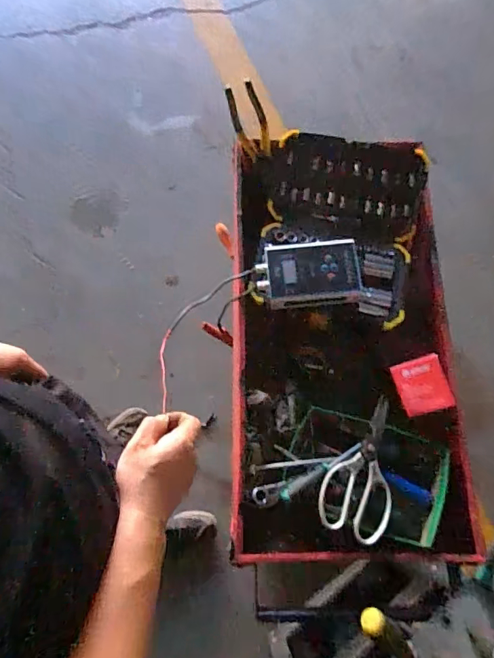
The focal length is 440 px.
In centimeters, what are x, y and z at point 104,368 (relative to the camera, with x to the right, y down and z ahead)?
(-46.1, 12.8, 141.7)

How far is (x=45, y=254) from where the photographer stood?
62.30 inches

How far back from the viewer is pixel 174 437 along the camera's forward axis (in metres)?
0.466

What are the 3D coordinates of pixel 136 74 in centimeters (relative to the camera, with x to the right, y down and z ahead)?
(-44.9, -103.2, 177.7)

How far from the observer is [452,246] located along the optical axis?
1.720m

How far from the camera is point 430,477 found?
24.74 inches

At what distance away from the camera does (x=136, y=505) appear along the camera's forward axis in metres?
0.418

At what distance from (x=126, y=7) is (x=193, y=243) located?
3.784 feet

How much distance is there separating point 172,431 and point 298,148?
542 mm

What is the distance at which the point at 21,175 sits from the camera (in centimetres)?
167.5

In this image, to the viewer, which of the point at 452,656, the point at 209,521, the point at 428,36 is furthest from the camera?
the point at 428,36

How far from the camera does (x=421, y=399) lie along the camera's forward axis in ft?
2.132

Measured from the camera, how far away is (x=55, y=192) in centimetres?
165.5

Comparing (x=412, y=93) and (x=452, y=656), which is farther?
(x=412, y=93)

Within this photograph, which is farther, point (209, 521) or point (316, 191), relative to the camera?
point (209, 521)

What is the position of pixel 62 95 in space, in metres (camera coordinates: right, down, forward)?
(-0.748, -0.945, 1.774)

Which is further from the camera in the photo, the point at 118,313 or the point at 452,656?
the point at 118,313

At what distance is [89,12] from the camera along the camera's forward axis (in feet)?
6.179

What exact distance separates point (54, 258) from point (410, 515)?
142.8cm

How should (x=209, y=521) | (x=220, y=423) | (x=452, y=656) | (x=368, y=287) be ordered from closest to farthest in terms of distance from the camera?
(x=452, y=656)
(x=368, y=287)
(x=209, y=521)
(x=220, y=423)

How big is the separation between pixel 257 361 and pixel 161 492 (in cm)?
32.2

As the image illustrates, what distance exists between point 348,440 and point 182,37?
6.104 ft

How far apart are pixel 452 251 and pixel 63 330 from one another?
1466 mm
